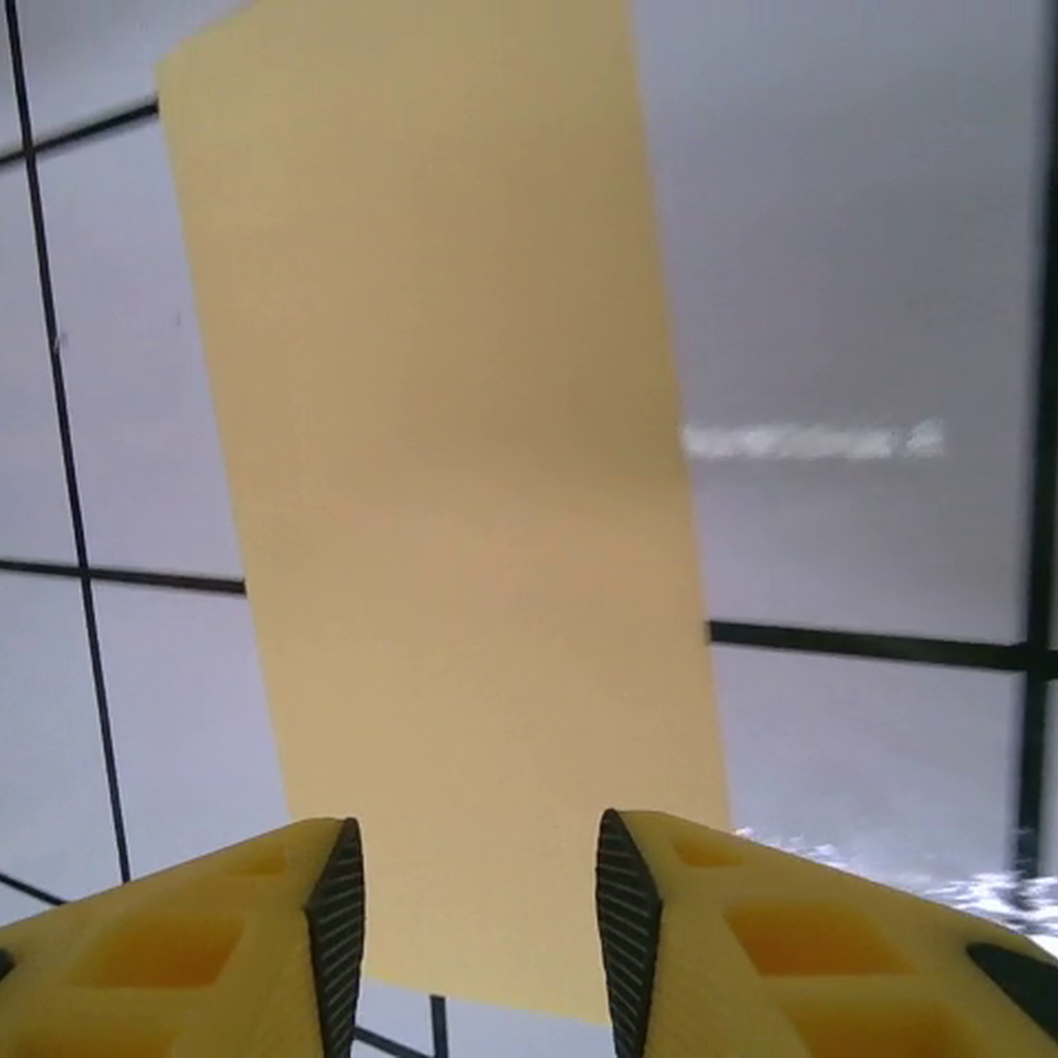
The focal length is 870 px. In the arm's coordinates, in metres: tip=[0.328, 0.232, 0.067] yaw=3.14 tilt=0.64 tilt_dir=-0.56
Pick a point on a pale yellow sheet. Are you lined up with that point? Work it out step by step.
Pale yellow sheet: pixel (415, 199)
Spot straight below the gripper: (667, 706)
Offset right in the picture ≈ -0.043 m
Offset up in the picture ≈ 0.084 m
Picture right, in the arm's axes = (cos(yaw), sin(yaw)) = (cos(3.14), sin(3.14)) = (-1.000, 0.002)
Picture up, in the arm's axes = (-sin(yaw), cos(yaw)) = (-0.002, -1.000)
Move = offset right · picture right + offset up · picture up = -0.043 · (-1.000, 0.002) + 0.084 · (-0.002, -1.000) = (0.043, -0.084) m
Goal = tip + move = (0.328, 0.232) + (0.043, -0.084) = (0.371, 0.148) m
Length of the move = √(0.043² + (-0.084)²) = 0.094 m
Lined up (within 0.02 m)? 0.094 ≥ 0.02, so no
